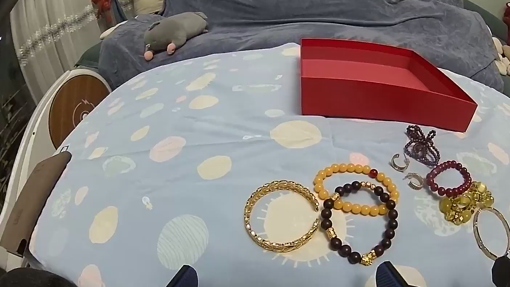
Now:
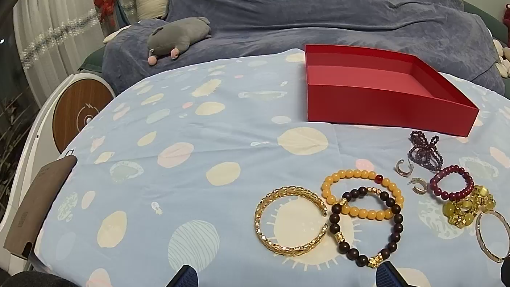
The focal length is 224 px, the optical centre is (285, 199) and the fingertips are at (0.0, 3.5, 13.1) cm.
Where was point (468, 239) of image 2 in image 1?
[466, 236]
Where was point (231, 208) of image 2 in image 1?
[220, 202]
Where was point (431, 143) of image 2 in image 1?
[427, 138]
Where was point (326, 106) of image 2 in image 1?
[320, 100]
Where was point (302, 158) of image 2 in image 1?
[294, 151]
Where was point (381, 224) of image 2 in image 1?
[375, 220]
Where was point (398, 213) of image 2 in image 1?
[392, 208]
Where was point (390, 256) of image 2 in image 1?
[384, 253]
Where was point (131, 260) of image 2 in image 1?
[122, 255]
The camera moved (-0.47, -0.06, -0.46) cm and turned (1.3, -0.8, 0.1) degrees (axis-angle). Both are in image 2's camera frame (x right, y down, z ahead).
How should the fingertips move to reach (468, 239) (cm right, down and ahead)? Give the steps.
Same point in image 1: (466, 236)
Lens distortion: too large to triangulate
Depth ≈ 14.5 cm
Right of the camera ≈ 16.2 cm
Down from the camera ≈ 3.5 cm
From the fingertips = (right, down, depth) − fingertips = (16.2, 3.5, 14.5) − (0.0, 3.5, 13.1) = (16.2, 0.0, 1.4) cm
Would closing now pinch that exact spot? no
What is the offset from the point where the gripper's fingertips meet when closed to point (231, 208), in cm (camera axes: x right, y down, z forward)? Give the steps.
Same point in image 1: (220, 202)
Lens distortion: small
With the camera's turn undone = (220, 202) rotated by (-1.3, 0.8, -0.1) degrees = (223, 207)
Shift in x = 223 − 231 = -8 px, too small to triangulate
Depth ≈ 18.4 cm
Right of the camera = (x − centre x) × depth ÷ focal length = (231 − 285) × 18.4 ÷ 224 = -4.4 cm
Down from the camera = (y − centre y) × depth ÷ focal length = (208 − 199) × 18.4 ÷ 224 = 0.7 cm
From the fingertips = (right, down, depth) − fingertips = (-4.4, 0.7, 18.4) − (0.0, 3.5, 13.1) = (-4.4, -2.8, 5.3) cm
Would closing now pinch that exact spot? no
